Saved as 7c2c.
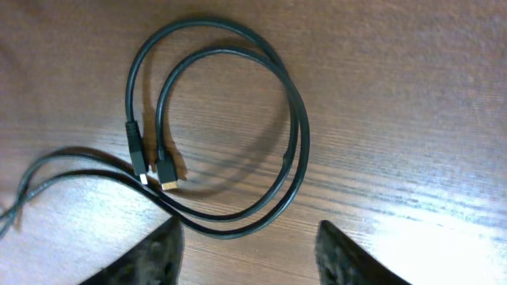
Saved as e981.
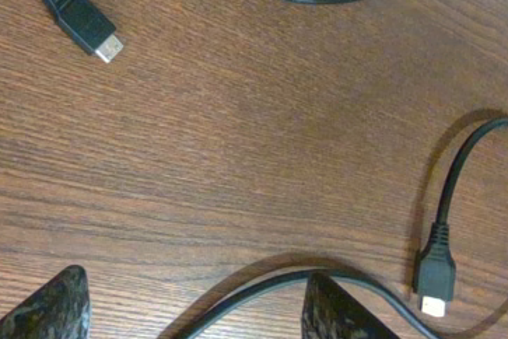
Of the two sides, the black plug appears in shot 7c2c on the left.
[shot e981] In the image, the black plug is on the right.
